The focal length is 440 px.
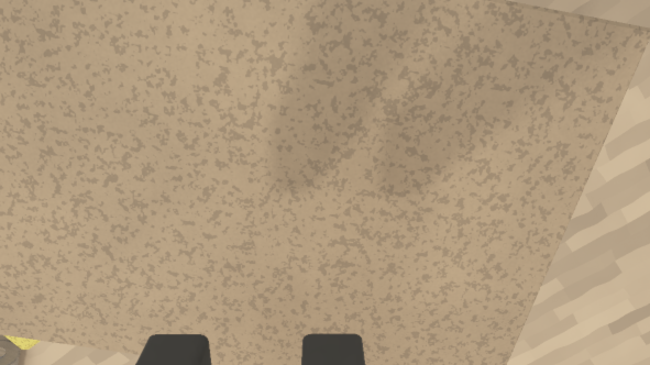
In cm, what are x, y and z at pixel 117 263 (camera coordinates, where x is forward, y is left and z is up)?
(11.6, 5.5, -2.2)

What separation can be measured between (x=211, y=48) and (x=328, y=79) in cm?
2.6

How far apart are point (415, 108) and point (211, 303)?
0.076m

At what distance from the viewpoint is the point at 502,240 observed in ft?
0.365

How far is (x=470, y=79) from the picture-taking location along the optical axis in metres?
0.096

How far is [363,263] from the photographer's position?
115 millimetres

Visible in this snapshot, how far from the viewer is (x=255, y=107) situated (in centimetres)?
9.9

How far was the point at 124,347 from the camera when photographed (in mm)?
127

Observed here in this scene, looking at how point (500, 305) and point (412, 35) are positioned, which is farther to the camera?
point (500, 305)

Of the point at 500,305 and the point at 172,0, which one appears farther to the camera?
the point at 500,305

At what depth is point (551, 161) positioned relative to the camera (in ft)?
0.338

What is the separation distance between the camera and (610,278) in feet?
0.753

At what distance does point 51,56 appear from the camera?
96 mm

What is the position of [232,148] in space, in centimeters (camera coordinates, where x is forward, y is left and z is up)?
(10.3, 2.2, 0.8)

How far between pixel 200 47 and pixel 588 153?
9.2cm

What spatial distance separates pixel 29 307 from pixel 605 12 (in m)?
0.233

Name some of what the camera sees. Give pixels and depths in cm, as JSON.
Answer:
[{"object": "box", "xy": [283, 166], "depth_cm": 10.5}]
